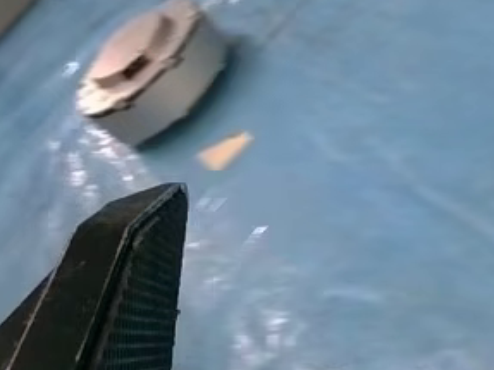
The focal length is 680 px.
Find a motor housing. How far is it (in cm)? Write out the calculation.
Location: (154, 74)
Edge pixels: (104, 128), (203, 13)
Size in pixels = sqrt((203 - 104)^2 + (128 - 13)^2) = 152 px
True size ≈ 7.8 cm
Depth = focal length * true size / size in pixels = 680 * 7.8 / 152 = 34.9 cm
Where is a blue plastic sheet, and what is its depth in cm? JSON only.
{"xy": [469, 59], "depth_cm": 25.5}
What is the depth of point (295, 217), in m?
0.261
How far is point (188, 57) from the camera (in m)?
0.334
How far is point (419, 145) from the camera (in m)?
0.244
